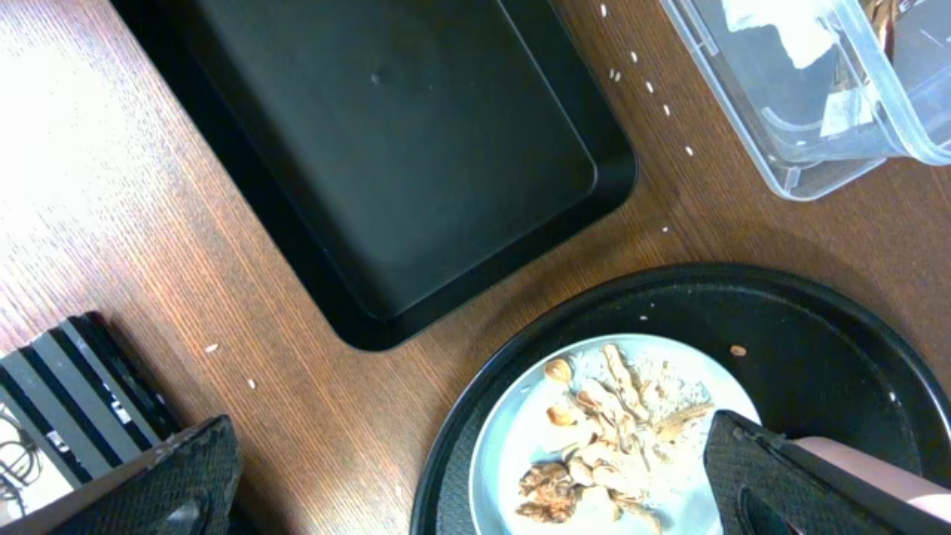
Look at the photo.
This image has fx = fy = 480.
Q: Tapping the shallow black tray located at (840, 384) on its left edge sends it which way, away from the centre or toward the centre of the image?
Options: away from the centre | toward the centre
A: away from the centre
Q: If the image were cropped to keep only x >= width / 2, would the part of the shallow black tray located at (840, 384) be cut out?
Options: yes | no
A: no
